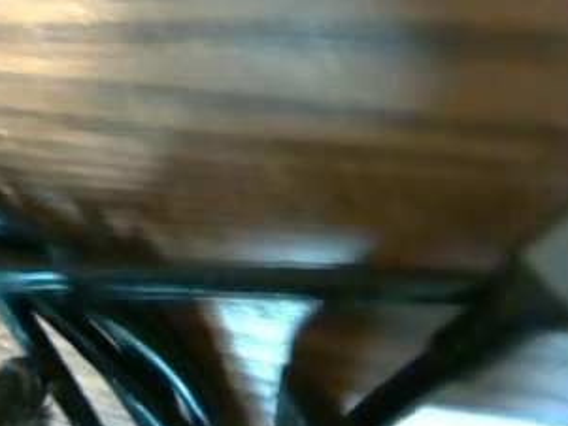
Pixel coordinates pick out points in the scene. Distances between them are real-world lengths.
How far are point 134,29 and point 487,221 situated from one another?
0.053 meters

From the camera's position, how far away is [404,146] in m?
0.081

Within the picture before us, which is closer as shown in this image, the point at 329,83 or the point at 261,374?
the point at 329,83

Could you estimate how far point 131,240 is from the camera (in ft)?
0.321

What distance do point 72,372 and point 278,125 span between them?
0.065m

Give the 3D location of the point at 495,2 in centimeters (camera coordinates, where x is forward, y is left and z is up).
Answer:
(7.1, -2.3, 2.3)

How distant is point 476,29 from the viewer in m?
0.073

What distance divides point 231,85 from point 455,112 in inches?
1.11

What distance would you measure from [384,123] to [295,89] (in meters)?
0.012

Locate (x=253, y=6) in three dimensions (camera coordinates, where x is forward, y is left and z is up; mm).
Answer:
(77, 4, 26)

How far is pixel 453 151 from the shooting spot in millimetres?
80

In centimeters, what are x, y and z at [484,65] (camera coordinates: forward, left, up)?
(7.5, -2.3, 1.7)

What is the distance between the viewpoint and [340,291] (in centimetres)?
9.1

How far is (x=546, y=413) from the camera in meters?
0.094

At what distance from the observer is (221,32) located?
0.079 meters

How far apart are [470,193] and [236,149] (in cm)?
3.1

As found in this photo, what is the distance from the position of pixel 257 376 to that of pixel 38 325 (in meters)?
0.041

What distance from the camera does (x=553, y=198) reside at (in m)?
0.080

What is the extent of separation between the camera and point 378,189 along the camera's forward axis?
84mm
